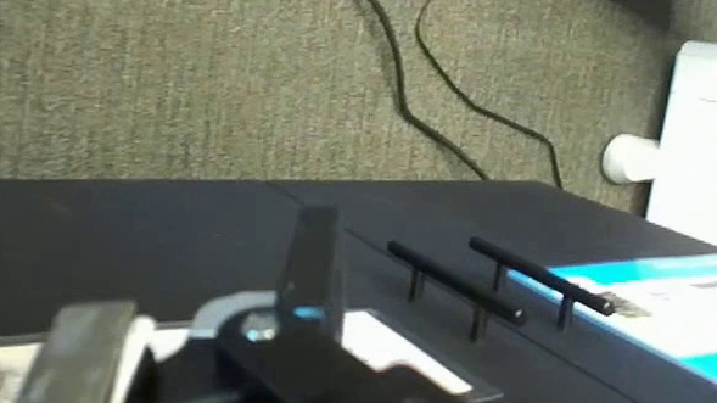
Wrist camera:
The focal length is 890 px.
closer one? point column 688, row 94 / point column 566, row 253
Point column 566, row 253
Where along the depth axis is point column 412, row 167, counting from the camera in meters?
About 1.28 m
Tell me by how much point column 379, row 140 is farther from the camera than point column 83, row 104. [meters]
About 0.22 m
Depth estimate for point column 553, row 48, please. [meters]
About 1.35 m
